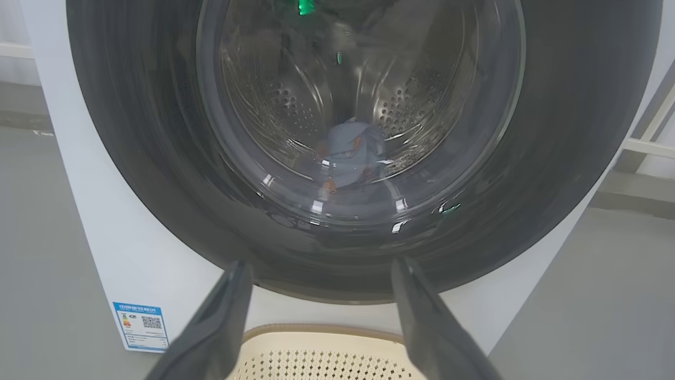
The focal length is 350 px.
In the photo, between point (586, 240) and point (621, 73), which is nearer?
point (621, 73)

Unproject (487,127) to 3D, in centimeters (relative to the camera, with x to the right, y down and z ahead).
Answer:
(14.0, -5.8, 33.3)

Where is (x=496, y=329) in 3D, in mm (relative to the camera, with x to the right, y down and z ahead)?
(236, 209, 516)

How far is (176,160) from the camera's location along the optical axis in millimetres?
332

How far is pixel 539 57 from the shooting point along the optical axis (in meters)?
0.288

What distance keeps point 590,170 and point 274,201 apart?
12.04 inches

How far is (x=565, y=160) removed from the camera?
0.318 metres

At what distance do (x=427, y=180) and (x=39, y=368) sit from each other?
0.617 meters

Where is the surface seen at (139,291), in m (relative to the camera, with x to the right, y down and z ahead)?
(-0.261, 0.135, 0.452)

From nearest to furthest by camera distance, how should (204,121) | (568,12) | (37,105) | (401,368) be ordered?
(568,12)
(204,121)
(401,368)
(37,105)

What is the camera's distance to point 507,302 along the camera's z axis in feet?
1.591

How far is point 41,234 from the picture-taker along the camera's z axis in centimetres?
71.7

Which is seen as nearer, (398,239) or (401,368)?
(398,239)

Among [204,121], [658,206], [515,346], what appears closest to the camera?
[204,121]

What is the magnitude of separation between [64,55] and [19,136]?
933mm

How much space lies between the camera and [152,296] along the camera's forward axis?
459 millimetres

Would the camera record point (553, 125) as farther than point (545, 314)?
No

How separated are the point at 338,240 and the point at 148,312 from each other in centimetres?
30.4

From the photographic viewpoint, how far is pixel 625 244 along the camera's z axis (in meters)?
0.981

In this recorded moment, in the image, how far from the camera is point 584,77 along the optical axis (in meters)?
0.284

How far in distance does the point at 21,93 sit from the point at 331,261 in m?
1.179

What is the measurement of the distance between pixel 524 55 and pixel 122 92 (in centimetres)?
33.1

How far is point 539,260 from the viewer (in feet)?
1.452
